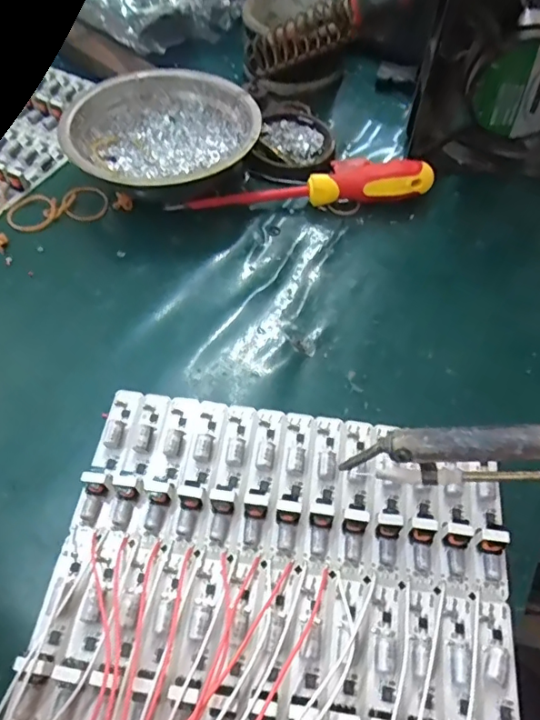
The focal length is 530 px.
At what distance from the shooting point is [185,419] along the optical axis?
272mm

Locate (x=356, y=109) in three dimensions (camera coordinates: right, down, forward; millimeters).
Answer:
(69, -200, 422)

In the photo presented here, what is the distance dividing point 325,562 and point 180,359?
0.428 feet

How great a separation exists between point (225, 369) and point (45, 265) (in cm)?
13.7

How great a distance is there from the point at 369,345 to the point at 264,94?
9.21 inches

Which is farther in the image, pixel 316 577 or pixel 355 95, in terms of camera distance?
pixel 355 95

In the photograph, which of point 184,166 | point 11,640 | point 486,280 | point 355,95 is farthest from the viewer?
point 355,95

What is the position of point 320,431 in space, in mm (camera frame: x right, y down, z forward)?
(26, 36, 268)

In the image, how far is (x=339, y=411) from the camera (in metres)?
0.28

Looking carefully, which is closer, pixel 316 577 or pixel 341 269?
pixel 316 577

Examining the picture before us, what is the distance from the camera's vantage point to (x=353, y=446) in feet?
0.87

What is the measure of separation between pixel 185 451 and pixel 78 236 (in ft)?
0.56

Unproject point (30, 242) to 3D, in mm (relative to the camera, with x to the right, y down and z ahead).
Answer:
(-153, -75, 339)

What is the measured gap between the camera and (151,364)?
291 millimetres

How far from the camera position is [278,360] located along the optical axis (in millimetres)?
292

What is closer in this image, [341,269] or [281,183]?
[341,269]

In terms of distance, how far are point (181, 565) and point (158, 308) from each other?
0.484 feet

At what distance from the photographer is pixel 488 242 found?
1.124 feet

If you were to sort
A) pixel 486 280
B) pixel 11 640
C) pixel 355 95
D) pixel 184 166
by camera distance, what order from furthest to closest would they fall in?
pixel 355 95
pixel 184 166
pixel 486 280
pixel 11 640

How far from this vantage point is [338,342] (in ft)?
0.99

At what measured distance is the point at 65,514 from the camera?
24.5 centimetres

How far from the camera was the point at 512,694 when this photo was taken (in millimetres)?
208

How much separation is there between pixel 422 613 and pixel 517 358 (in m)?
0.15
